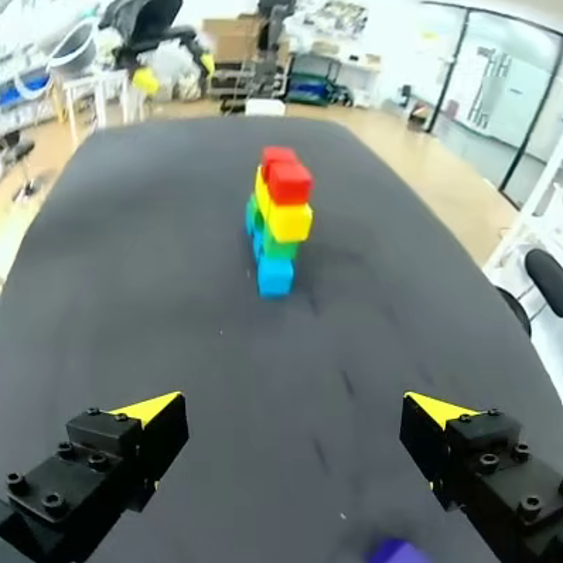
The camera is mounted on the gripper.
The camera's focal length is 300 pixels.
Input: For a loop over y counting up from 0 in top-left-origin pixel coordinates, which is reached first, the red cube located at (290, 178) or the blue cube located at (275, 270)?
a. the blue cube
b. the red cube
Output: b. the red cube
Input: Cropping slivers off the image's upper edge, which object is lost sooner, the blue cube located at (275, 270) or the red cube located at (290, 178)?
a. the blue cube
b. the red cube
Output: b. the red cube
